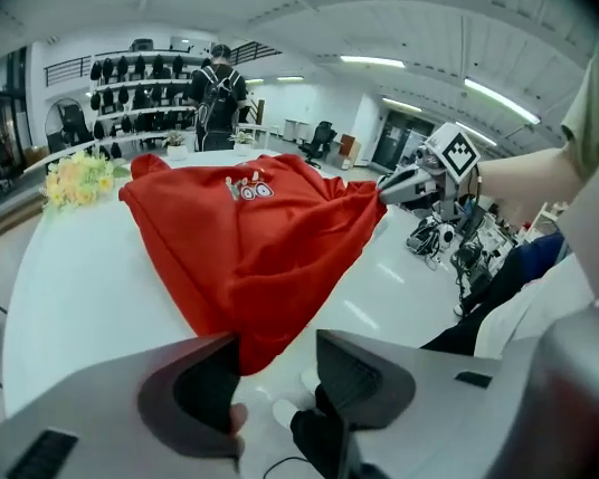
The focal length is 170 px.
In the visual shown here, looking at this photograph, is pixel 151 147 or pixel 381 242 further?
pixel 151 147

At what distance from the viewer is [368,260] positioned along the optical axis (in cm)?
164.3

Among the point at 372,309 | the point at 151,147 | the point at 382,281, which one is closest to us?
the point at 372,309

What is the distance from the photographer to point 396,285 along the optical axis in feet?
4.853

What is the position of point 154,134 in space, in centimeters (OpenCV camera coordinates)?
(-203.8, -156.5, 172.0)

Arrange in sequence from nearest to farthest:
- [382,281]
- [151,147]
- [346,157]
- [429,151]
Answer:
[429,151], [382,281], [151,147], [346,157]

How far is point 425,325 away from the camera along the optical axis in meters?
1.235

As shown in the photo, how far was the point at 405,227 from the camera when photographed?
8.519 feet

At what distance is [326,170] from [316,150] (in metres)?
0.794

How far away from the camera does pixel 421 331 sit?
1185mm

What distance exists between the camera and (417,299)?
4.661 ft

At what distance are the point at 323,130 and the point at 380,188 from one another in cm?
366.2

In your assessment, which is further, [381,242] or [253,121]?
[253,121]

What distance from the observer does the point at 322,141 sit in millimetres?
3389

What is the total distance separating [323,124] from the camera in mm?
3162

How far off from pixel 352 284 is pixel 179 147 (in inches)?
54.92

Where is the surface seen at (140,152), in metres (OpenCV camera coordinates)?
(-3.075, -1.786, 2.303)

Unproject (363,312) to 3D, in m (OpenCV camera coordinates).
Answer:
(0.483, 0.533, 1.158)

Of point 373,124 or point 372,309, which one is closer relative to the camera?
point 372,309

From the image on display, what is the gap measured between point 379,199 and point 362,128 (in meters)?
6.115

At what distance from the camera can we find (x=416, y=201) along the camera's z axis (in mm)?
295

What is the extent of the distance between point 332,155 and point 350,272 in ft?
14.639

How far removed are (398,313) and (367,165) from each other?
681.1cm
